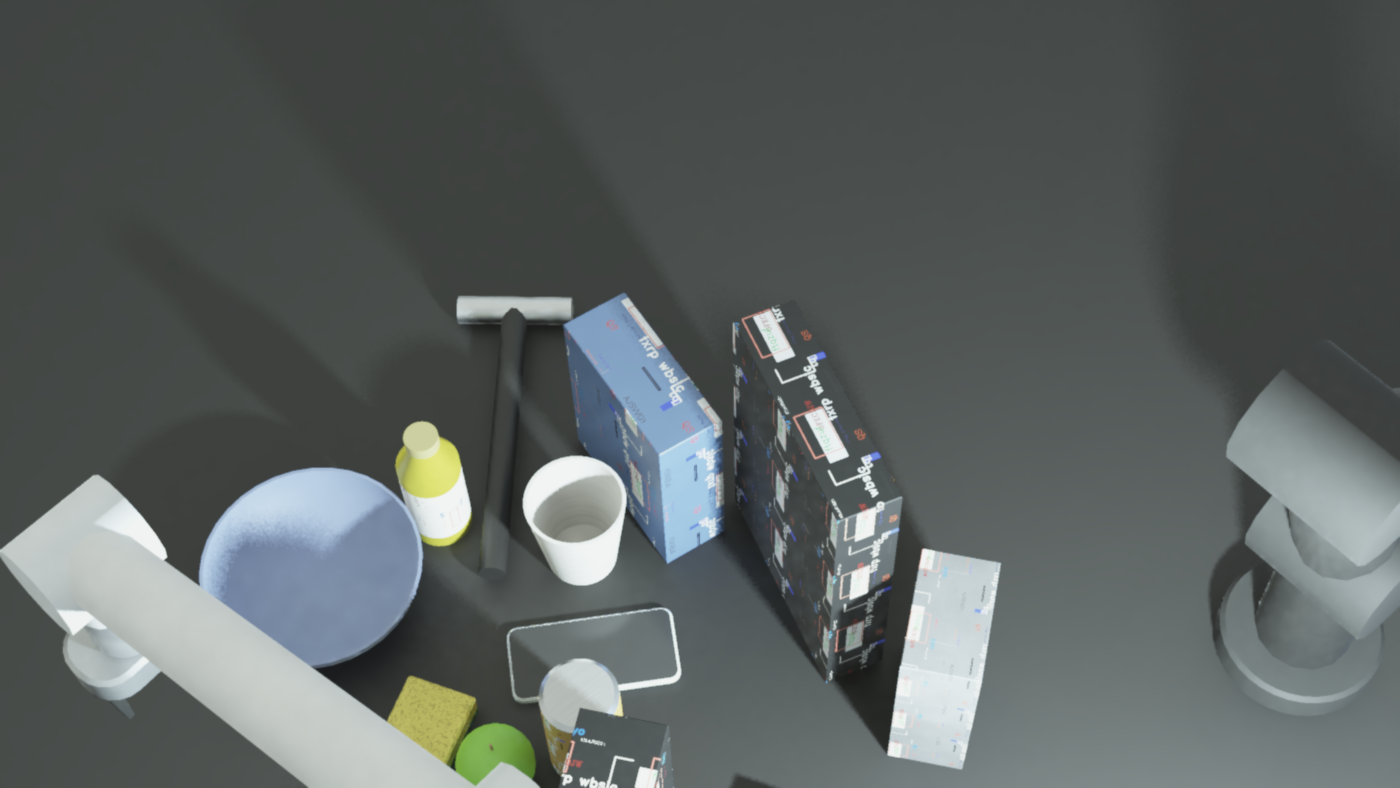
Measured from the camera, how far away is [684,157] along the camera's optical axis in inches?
85.30

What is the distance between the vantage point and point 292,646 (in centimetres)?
187.3

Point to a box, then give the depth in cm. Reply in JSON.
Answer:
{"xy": [943, 658], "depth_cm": 166.8}

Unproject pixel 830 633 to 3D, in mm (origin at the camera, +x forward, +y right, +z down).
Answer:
(1771, 109, 200)

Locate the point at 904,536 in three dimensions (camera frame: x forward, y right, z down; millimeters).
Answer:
(1930, 186, 130)

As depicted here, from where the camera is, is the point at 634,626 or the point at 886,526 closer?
the point at 886,526

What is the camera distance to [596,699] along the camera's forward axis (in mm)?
1719

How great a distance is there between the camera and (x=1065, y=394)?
2.007 m

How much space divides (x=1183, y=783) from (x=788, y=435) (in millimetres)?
475

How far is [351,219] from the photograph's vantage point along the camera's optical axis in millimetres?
2133

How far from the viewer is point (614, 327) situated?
1823 mm

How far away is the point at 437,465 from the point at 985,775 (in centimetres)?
54.1

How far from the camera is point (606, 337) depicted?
5.964ft

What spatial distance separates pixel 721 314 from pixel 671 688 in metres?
0.397

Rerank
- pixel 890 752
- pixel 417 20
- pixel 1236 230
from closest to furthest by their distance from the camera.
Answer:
pixel 890 752
pixel 1236 230
pixel 417 20

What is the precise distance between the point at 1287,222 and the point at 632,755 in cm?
92.1

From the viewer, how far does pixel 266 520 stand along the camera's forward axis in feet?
6.316
